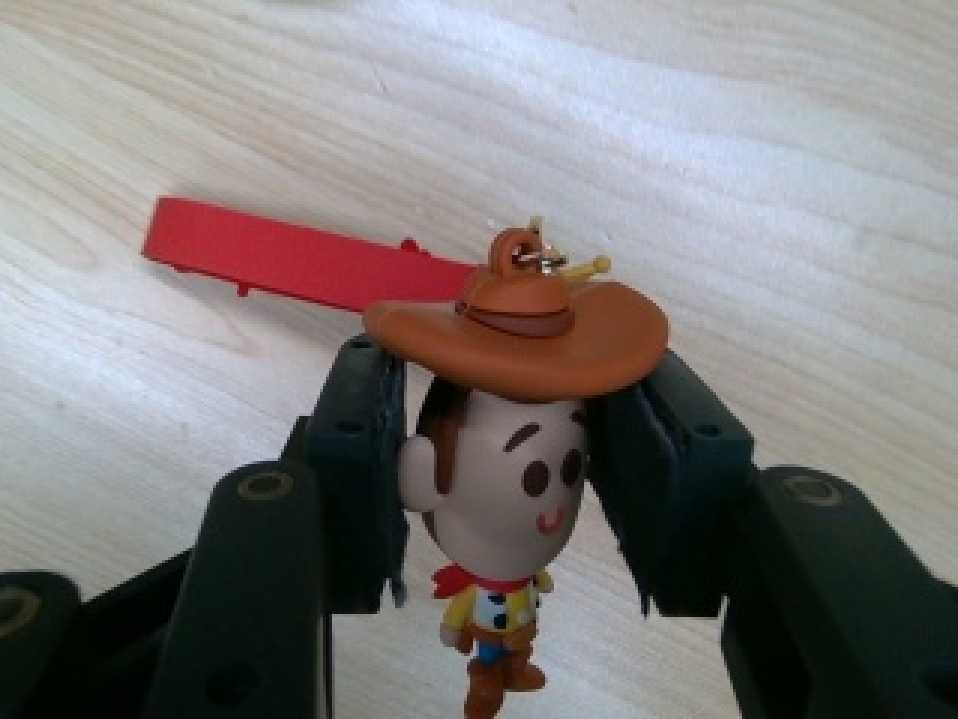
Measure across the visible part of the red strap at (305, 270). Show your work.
True size ≈ 1.8 cm
Edge pixels: (300, 297), (313, 229)
Apparent size = √((313 − 300)² + (297 − 229)²) = 69 px
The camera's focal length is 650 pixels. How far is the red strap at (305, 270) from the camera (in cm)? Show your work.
Depth = focal length × true size ÷ apparent size = 650 × 1.8 ÷ 69 = 17.0 cm
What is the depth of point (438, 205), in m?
0.179
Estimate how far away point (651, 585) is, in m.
0.081
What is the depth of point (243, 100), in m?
0.176
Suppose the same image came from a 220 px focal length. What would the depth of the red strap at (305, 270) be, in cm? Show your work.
Depth = focal length × true size ÷ apparent size = 220 × 1.8 ÷ 69 = 5.7 cm
